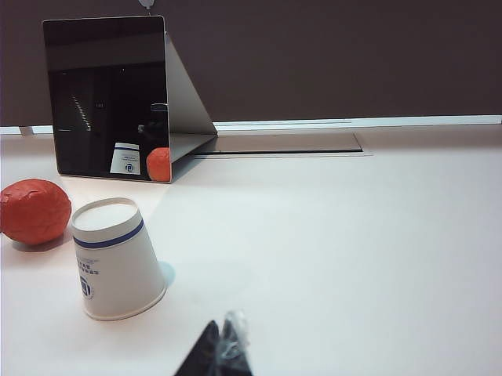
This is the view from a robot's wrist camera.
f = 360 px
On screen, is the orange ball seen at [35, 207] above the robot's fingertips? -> Yes.
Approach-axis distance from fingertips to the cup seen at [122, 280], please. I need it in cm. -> 14.7 centimeters.
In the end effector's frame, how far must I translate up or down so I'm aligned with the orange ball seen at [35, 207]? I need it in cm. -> Down by 13.3 centimeters.
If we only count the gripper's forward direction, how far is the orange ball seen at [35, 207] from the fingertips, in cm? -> 24.3 centimeters.
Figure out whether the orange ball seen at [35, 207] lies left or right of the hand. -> Left.
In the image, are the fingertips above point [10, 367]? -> Yes.
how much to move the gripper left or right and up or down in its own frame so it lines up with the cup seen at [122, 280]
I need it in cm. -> Left by 10.4 centimeters, then down by 13.8 centimeters.
